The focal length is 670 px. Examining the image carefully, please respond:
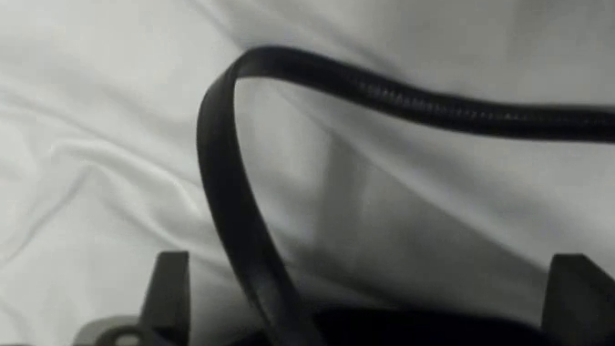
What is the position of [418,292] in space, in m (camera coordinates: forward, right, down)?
(0.325, 0.052, 0.057)

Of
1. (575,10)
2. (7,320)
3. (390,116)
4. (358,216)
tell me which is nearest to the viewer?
(575,10)

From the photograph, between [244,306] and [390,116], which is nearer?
[390,116]

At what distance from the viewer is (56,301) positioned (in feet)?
1.17

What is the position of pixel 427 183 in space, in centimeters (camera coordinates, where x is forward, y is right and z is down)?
(30.2, 5.2, 0.5)

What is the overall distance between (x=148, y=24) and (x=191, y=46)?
0.069 feet

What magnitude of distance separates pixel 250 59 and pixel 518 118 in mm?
115

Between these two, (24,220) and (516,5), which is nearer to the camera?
(516,5)

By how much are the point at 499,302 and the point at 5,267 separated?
256 millimetres

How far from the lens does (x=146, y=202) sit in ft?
1.05

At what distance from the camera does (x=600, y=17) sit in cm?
26.8

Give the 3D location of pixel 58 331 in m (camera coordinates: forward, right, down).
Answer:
(0.364, -0.140, 0.090)

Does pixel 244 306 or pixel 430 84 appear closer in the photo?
pixel 430 84

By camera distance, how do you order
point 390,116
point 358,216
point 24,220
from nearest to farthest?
point 390,116, point 358,216, point 24,220

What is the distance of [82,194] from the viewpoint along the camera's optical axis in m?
0.33

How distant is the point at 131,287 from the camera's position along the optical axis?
34.6 centimetres

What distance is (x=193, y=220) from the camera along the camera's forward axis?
0.32 metres

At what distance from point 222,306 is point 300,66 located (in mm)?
135

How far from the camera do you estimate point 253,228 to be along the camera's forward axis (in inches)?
7.93

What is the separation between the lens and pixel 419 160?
0.979ft

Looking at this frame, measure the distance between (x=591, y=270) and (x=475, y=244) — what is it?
16.3 cm

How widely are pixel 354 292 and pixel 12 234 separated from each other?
7.13 inches

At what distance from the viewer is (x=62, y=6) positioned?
287mm
